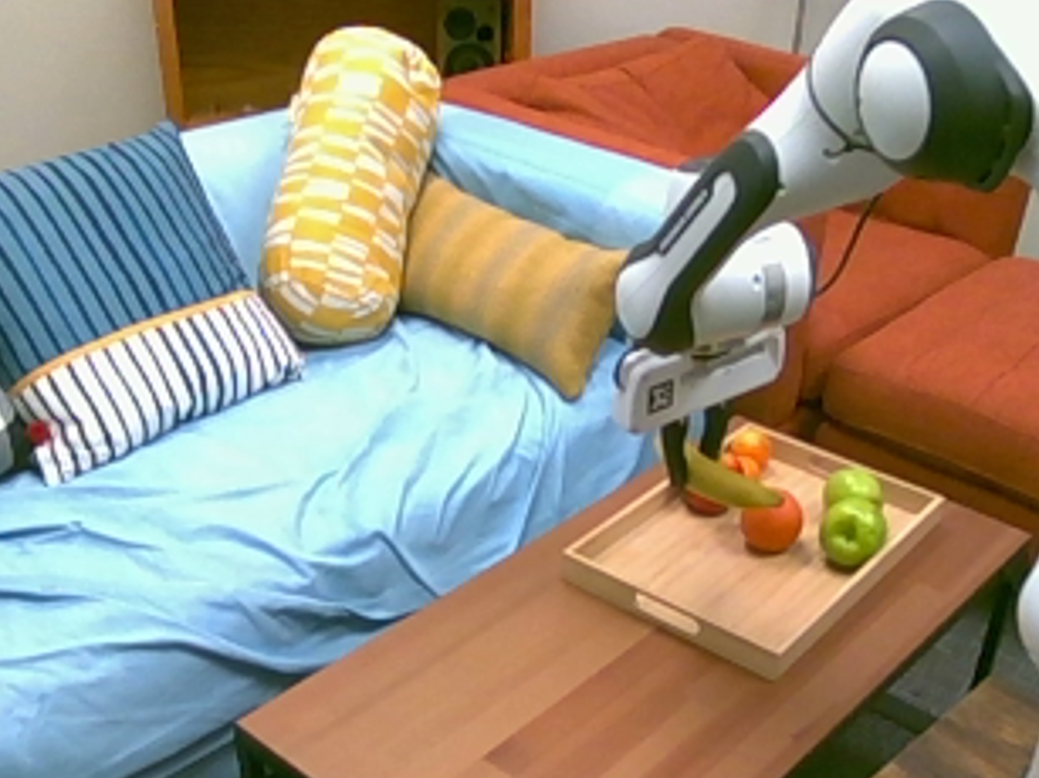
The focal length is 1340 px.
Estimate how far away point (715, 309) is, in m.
1.13
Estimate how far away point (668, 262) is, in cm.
109.5
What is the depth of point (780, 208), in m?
0.99
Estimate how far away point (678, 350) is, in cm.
114.3
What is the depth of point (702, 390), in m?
1.33
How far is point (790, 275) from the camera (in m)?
1.15
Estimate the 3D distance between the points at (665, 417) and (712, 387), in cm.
6.1
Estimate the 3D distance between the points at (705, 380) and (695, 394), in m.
0.02
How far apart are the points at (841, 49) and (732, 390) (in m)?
0.48
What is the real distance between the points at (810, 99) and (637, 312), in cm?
24.5
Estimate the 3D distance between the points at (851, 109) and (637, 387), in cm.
40.3
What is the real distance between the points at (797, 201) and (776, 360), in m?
0.39
